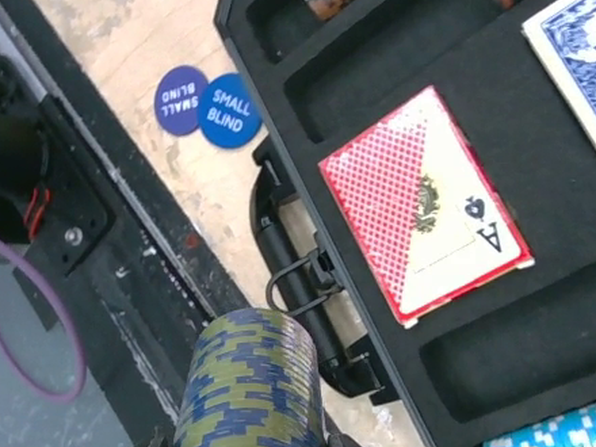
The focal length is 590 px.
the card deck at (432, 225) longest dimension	0.089m.
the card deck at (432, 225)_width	0.063m.
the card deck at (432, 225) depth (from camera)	0.269m.
